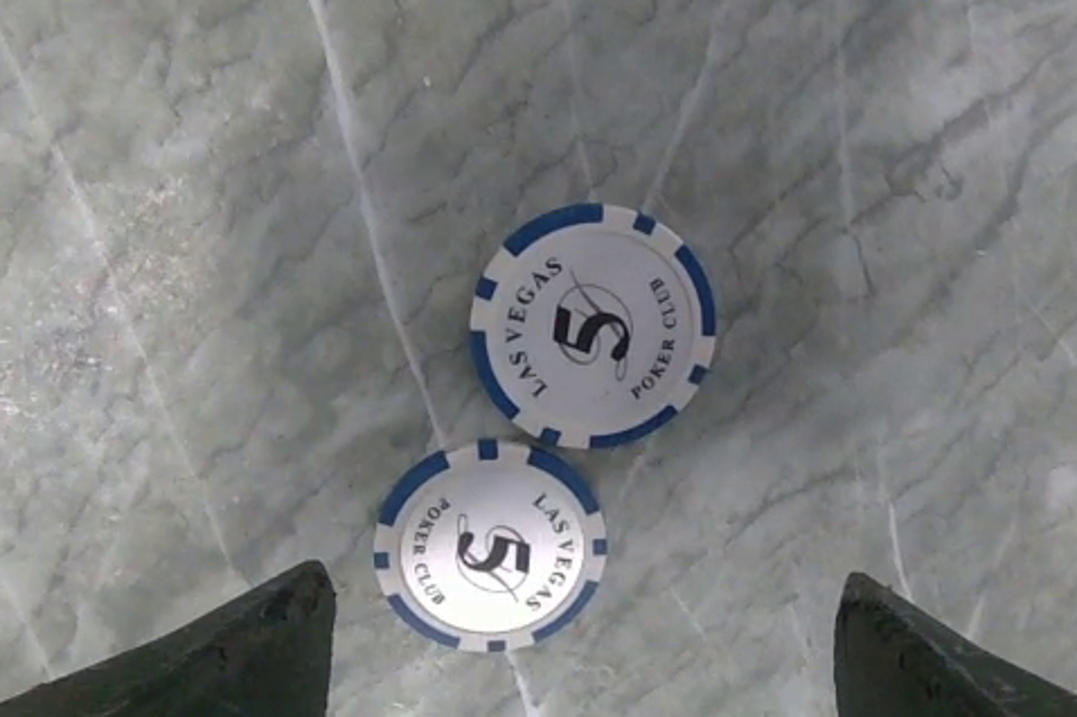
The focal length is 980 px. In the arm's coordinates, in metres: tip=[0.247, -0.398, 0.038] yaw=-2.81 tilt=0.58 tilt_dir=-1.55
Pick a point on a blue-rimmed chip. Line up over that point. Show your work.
Blue-rimmed chip: at (490, 528)
Spot straight below the gripper: (564, 530)
Offset right in the picture ≈ -0.012 m
Offset up in the picture ≈ 0.001 m
Picture right, in the arm's axes = (cos(yaw), sin(yaw)) = (cos(-2.81), sin(-2.81)) = (-0.946, -0.326)
Picture up, in the arm's axes = (-sin(yaw), cos(yaw)) = (0.326, -0.946)
Move = offset right * picture right + offset up * picture up = -0.012 * (-0.946, -0.326) + 0.001 * (0.326, -0.946) = (0.012, 0.003) m
Target = tip + move = (0.247, -0.398) + (0.012, 0.003) = (0.259, -0.395) m
Distance to move = sqrt(0.012^2 + 0.003^2) = 0.012 m
Lined up already (within 0.02 m)? 0.012 < 0.02, so yes
